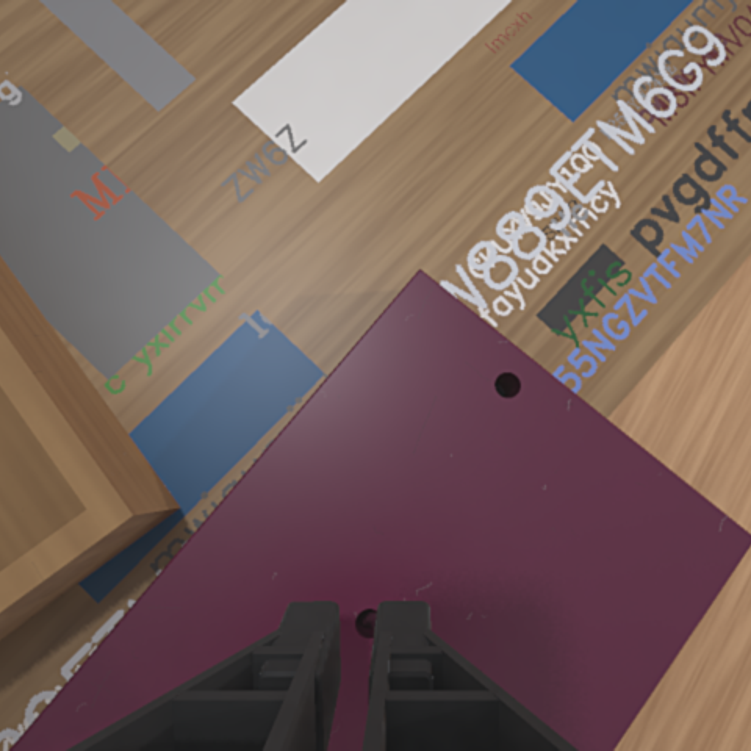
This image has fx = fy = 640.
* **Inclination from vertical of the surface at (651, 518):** 90 degrees
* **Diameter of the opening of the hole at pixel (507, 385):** 0.6 centimeters
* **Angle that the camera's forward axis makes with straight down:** 9 degrees
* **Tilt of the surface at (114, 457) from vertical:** 0 degrees
